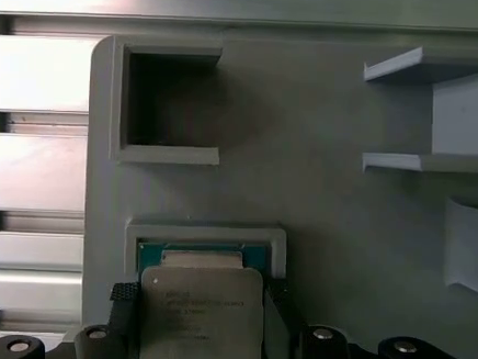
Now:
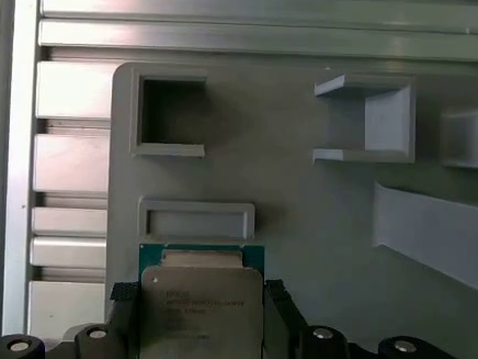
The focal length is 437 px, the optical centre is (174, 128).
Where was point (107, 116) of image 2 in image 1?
[85, 109]
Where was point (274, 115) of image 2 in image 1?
[310, 108]
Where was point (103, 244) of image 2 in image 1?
[78, 280]
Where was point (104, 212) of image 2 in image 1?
[80, 239]
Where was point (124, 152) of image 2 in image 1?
[104, 156]
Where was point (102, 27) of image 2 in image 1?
out of view
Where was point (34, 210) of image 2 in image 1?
out of view
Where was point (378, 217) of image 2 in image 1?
[452, 246]
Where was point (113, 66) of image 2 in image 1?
[93, 41]
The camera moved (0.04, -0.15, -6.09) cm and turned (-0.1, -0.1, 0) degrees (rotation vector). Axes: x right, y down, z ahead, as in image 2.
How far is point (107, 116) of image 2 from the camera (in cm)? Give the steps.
In image 1: (85, 109)
Lens distortion: small
Without the rotation = (85, 109) rotated by (0.1, 0.1, 0) degrees = (86, 108)
Disparity in x = 86 - 107 = -21 px
Pixels from centre = 86 - 174 = -88 px
Depth = (focal length * move right - pixels from centre * move ahead) / disparity = (437 * 0.04 - (-88) * (-6.09)) / (-21) = (17.48 - 535.92) / (-21) = -518.44 / (-21) = 24.7 cm
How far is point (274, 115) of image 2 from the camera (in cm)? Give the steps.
In image 1: (310, 108)
Lens distortion: small
Without the rotation = (310, 108) rotated by (0.1, 0.1, 0) degrees = (311, 107)
Disparity in x = 311 - 274 = 37 px
Pixels from centre = 311 - 174 = 137 px
Depth = (focal length * move right - pixels from centre * move ahead) / disparity = (437 * 0.04 - 137 * (-6.09)) / 37 = (17.48 - (-834.33)) / 37 = 851.81 / 37 = 23.0 cm
